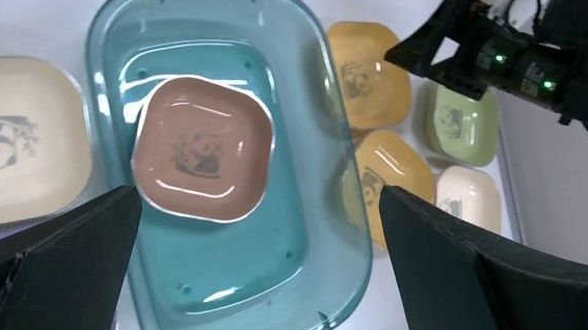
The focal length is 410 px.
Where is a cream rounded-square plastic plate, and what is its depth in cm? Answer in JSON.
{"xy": [14, 143], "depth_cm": 37.2}
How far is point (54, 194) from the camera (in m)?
0.382
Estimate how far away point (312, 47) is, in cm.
45.2
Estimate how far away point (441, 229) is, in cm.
9.8
